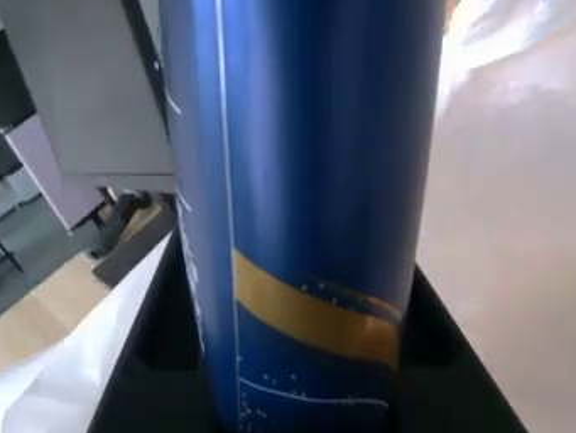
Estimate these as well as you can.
**Find out if the spot at pixel x=531, y=381 is farther than 0.4 meters from the camera**
no

**What's the spatial distance between the spot at pixel x=311, y=168 and the spot at pixel x=259, y=332? No need to be exact.**
I'd say 0.02 meters.

**how far apart the spot at pixel x=296, y=110 and the spot at pixel x=205, y=405
No need to be exact.**
About 0.04 meters apart.

